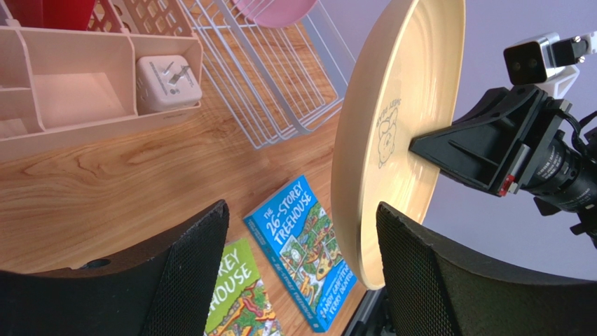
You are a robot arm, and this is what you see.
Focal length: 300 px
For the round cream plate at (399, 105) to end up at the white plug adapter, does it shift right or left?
Left

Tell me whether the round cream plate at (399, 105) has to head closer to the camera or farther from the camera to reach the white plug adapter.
Farther

